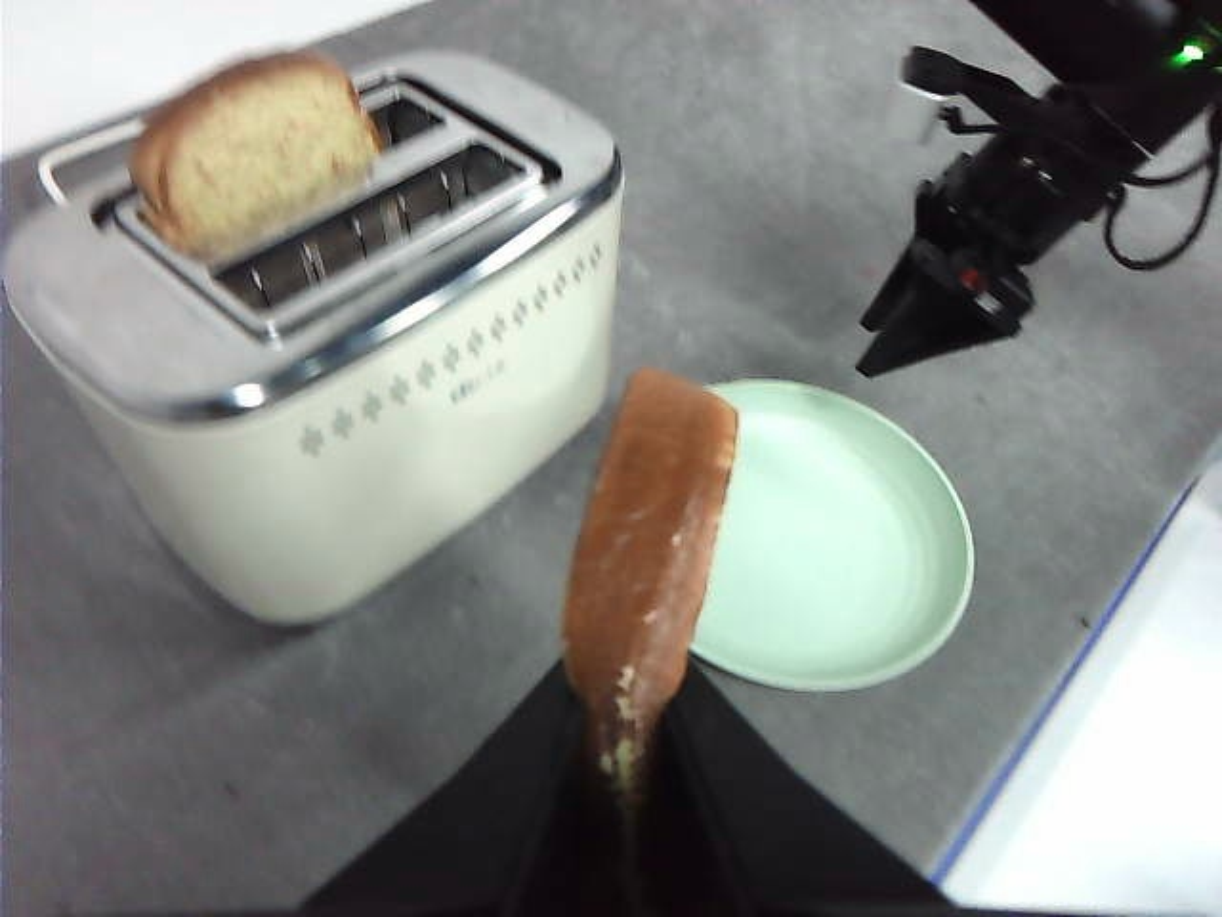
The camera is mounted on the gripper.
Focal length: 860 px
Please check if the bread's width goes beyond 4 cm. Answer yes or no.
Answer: no
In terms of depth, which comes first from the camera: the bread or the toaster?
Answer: the bread
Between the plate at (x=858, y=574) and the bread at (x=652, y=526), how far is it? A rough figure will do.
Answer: 41 cm
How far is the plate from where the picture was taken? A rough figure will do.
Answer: 49 cm
